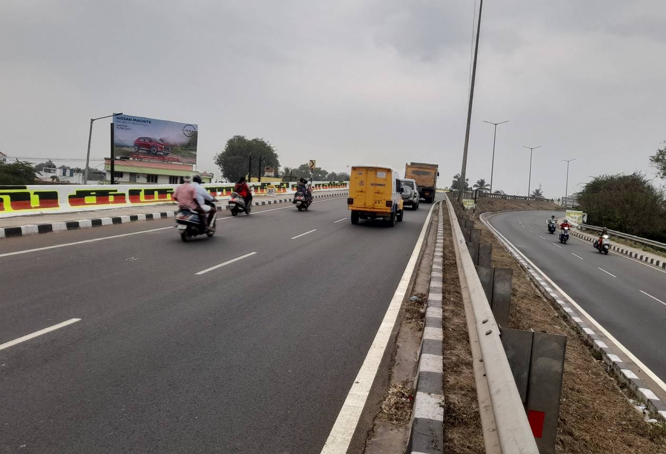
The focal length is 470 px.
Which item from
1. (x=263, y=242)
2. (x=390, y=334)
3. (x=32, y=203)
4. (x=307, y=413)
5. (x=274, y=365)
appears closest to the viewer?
(x=307, y=413)

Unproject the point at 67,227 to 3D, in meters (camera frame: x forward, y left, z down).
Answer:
(13.84, 7.68, 0.01)

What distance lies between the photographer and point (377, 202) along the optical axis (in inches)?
740

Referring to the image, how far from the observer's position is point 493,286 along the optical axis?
233 inches

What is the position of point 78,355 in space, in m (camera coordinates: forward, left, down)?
(4.66, 2.46, 1.25)

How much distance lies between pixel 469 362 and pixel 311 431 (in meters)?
2.01

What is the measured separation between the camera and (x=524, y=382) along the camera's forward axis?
2984 millimetres

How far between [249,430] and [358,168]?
15921mm

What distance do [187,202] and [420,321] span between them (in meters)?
8.38

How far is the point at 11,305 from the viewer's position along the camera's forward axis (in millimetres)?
6140

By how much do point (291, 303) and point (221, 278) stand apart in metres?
1.99

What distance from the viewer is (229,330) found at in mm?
5645

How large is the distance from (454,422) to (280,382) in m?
1.60

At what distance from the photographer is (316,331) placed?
5.75 m

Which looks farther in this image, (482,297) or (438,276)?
(438,276)

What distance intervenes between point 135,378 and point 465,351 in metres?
3.28

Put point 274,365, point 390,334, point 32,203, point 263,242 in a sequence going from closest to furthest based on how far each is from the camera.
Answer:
point 274,365 → point 390,334 → point 263,242 → point 32,203

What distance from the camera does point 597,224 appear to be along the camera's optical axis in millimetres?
50950

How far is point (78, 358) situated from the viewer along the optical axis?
459 centimetres

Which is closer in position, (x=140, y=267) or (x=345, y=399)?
(x=345, y=399)

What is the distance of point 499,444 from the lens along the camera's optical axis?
2.18 metres

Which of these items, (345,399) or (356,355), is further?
(356,355)

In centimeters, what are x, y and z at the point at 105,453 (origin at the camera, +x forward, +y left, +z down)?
(311, 147, 146)
